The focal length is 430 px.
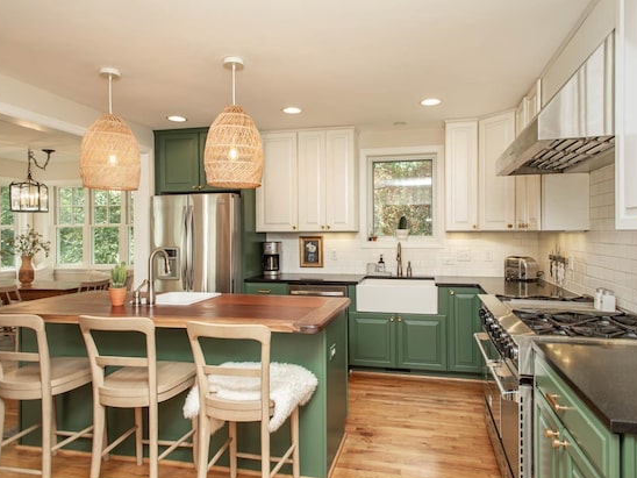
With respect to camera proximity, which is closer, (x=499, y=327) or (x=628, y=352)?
(x=628, y=352)

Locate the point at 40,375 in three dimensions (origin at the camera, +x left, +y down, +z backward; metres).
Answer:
(1.40, 0.69, -2.21)

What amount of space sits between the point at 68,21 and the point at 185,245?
85.1 inches

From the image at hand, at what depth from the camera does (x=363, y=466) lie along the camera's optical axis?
7.89ft

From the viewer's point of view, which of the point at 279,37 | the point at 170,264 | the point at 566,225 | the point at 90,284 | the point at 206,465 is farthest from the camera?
the point at 90,284

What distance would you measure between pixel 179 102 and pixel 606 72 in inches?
116

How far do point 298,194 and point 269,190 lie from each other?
0.31 m

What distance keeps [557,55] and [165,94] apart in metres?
2.70

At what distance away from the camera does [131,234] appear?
21.8ft

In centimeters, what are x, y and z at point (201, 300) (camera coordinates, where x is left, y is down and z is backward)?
(73, 39, -270)

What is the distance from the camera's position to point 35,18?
218cm

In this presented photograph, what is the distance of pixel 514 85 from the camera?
299 cm

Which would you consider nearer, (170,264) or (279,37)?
(279,37)

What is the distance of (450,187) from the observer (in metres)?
3.90

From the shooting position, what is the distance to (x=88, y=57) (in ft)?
8.65

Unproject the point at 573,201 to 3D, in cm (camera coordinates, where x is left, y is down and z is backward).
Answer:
(-170, -25, -276)

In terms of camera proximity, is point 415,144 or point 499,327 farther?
point 415,144

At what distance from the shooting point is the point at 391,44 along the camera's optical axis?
2.40m

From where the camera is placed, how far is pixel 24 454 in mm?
2644

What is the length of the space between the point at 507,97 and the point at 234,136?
7.23 feet

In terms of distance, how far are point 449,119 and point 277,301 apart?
245cm

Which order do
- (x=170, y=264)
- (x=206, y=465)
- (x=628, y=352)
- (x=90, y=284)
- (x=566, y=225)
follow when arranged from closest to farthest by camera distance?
(x=628, y=352), (x=206, y=465), (x=566, y=225), (x=170, y=264), (x=90, y=284)

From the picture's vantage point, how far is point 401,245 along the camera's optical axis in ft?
14.5
